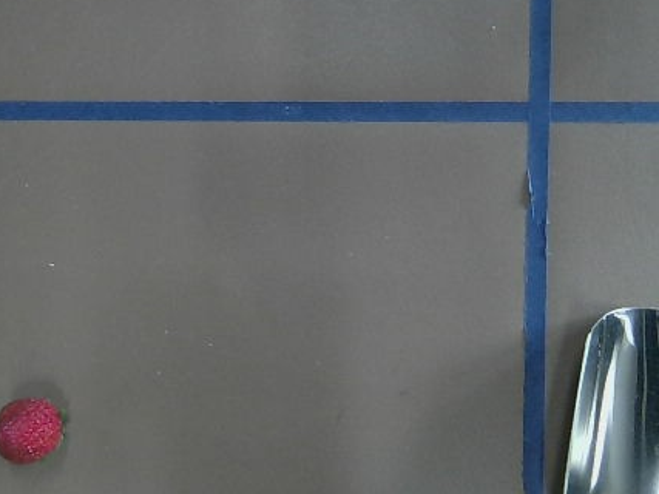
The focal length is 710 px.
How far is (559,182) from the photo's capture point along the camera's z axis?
346 millimetres

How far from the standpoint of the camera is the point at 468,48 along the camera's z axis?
35.4 centimetres

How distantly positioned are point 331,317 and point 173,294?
0.261 feet

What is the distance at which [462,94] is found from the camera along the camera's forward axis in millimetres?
352

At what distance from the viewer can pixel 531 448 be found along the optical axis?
339 millimetres

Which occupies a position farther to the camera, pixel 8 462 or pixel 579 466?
pixel 8 462

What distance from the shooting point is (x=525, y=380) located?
34.1 cm

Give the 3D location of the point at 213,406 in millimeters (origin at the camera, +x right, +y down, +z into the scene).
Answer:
(-57, 79, 349)

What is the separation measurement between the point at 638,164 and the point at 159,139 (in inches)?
9.20

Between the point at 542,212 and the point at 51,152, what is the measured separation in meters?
0.247

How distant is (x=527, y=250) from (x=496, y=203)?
2.7 cm

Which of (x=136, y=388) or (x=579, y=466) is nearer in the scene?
(x=579, y=466)

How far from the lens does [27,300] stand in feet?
1.177

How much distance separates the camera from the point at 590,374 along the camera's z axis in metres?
0.328

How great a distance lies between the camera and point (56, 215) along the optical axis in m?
0.361

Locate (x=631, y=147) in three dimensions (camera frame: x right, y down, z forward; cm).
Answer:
(14.4, -4.7, 34.5)

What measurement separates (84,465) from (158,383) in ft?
0.183

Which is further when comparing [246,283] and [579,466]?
[246,283]

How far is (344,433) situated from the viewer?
0.344 metres

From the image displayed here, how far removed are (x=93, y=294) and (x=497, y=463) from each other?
0.215 m

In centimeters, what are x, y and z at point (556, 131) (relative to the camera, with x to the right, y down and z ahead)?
(10.9, -5.5, 34.8)
